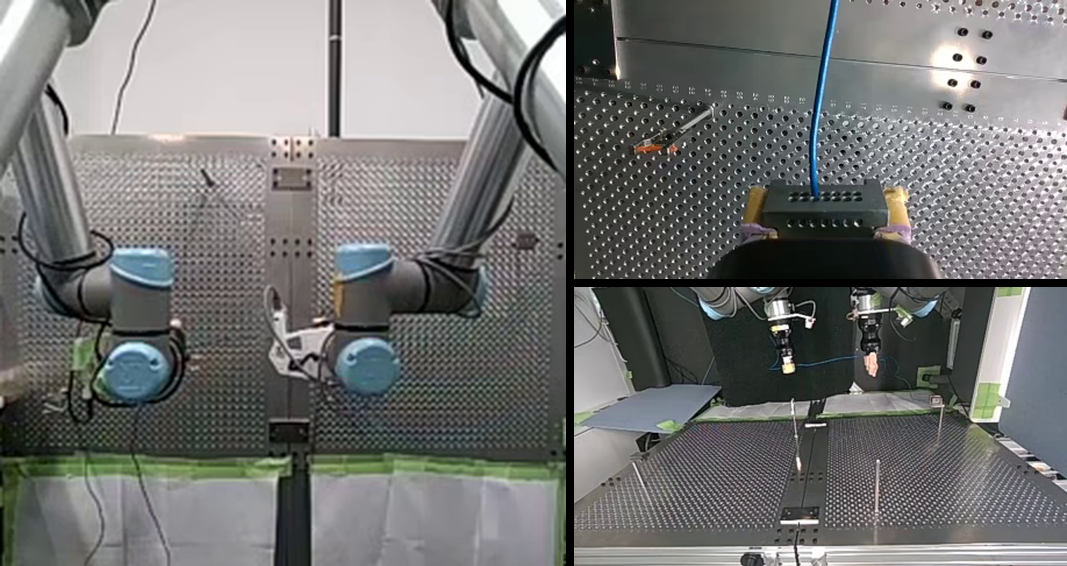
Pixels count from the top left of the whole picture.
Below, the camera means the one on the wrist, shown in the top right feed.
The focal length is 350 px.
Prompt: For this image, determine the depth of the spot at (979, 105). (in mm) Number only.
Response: 456

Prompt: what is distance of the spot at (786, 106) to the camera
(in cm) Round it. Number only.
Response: 45

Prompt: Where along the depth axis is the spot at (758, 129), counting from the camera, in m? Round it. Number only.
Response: 0.46

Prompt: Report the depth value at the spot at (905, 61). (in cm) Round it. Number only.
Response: 44

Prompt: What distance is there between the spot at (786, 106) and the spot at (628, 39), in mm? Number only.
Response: 205

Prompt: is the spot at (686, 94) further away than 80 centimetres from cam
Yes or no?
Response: No.

